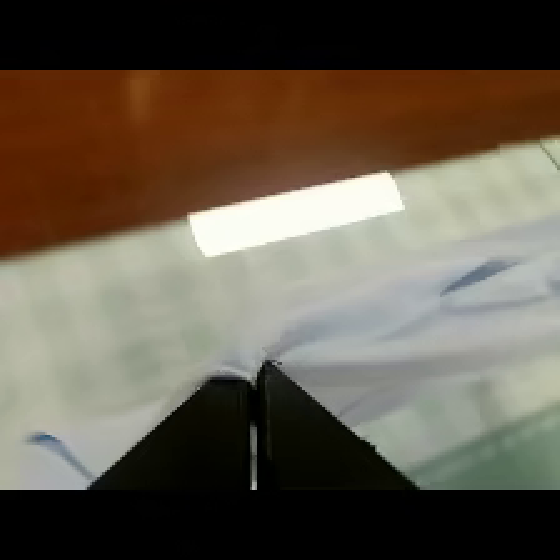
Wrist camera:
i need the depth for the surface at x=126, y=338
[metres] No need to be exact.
Roughly 0.72 metres
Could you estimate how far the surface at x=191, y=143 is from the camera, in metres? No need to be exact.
Roughly 0.88 metres
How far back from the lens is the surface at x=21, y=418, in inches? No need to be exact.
Roughly 25 inches
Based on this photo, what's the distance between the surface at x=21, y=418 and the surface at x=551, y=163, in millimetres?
Roughly 921 millimetres
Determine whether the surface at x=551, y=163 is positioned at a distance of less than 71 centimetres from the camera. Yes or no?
No
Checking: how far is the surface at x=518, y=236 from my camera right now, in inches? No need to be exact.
Roughly 36 inches
